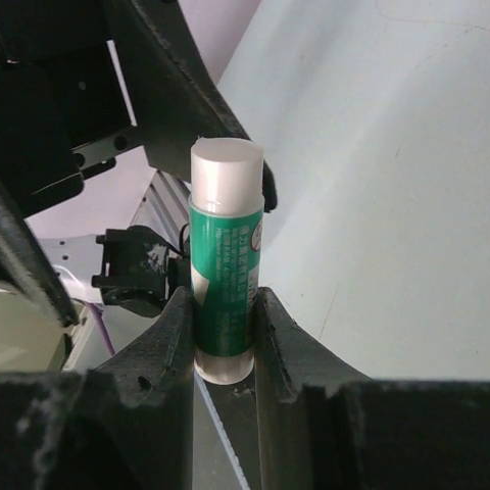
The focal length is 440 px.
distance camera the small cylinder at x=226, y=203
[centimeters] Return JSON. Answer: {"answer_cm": 10.6}
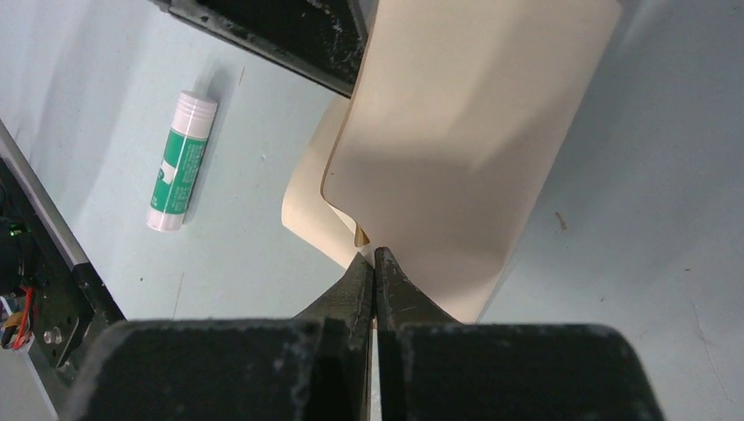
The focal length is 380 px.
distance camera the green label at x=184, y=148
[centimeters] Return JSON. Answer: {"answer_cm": 20.8}
